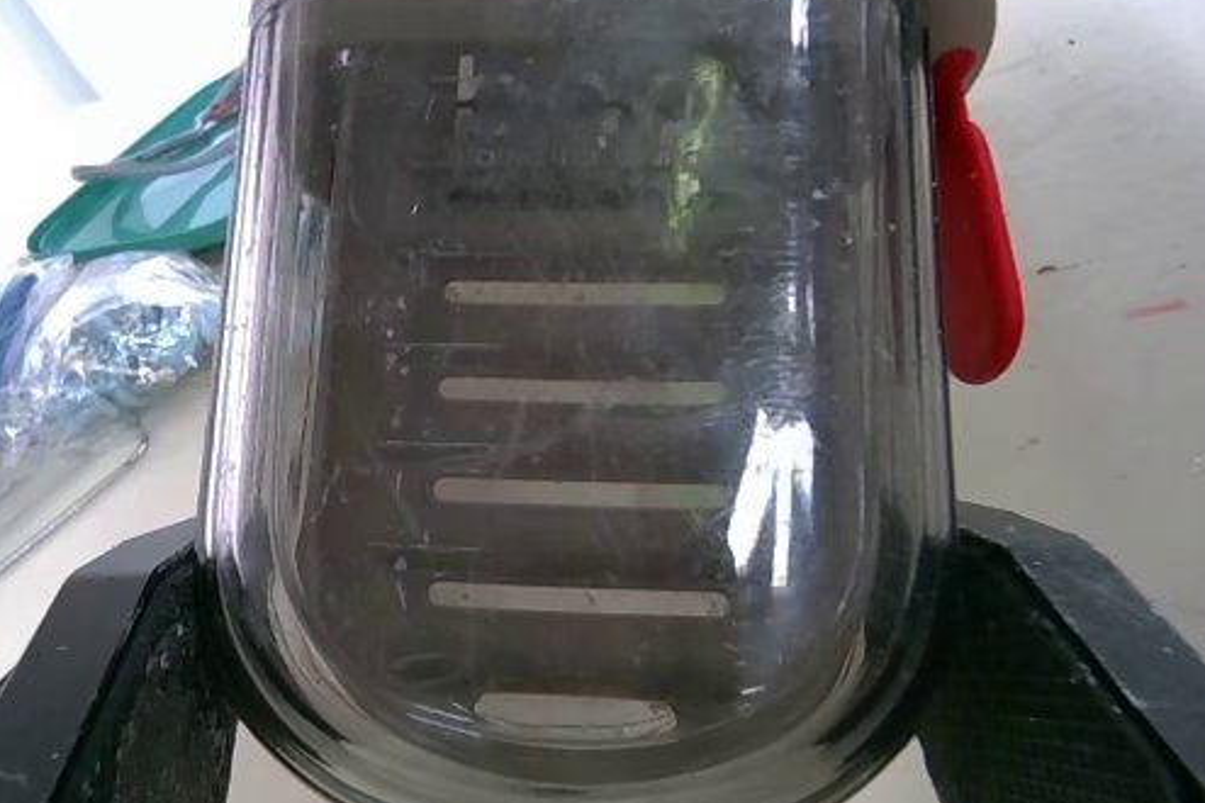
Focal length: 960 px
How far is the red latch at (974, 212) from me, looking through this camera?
It's 8.2 cm away.
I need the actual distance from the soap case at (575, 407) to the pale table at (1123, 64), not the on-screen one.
Looks like 27.6 cm.
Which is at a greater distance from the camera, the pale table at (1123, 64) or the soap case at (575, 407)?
The pale table, it's more distant.
